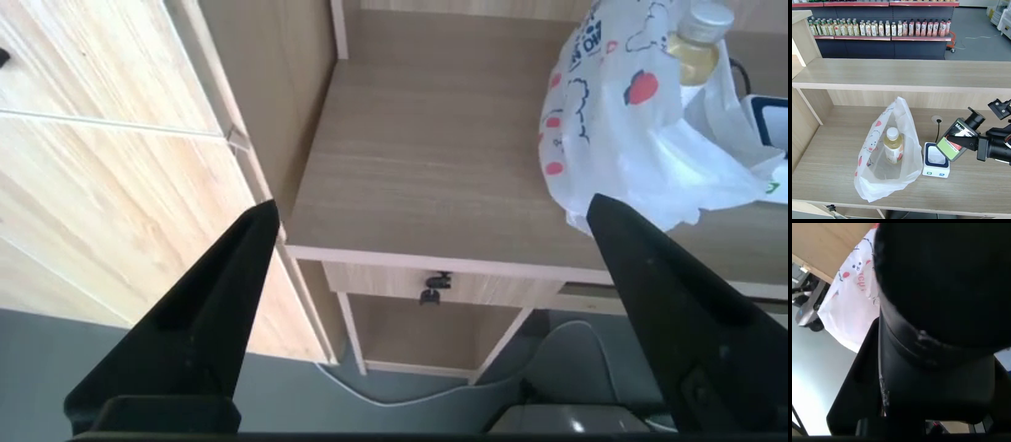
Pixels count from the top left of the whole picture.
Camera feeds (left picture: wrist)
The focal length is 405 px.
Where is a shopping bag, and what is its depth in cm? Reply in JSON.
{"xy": [616, 123], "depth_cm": 32.9}
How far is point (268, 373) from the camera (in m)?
0.999
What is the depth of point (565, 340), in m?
1.032
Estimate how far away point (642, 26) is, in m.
0.333
